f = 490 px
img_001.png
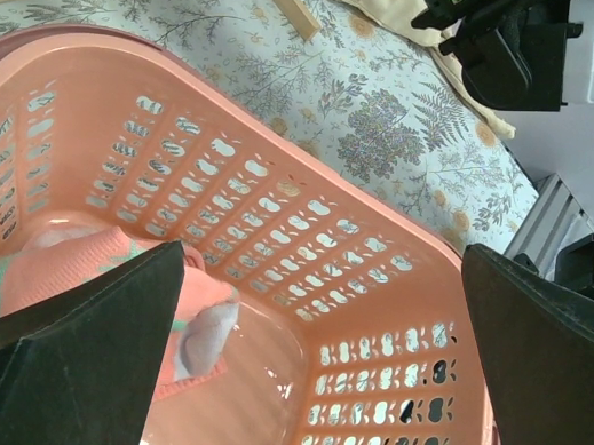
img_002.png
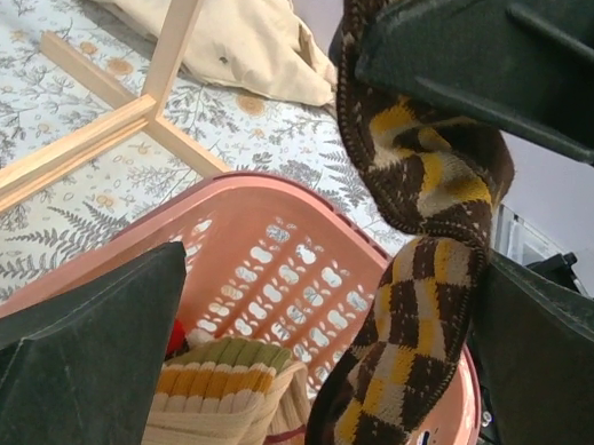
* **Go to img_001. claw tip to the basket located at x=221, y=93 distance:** 0.135 m
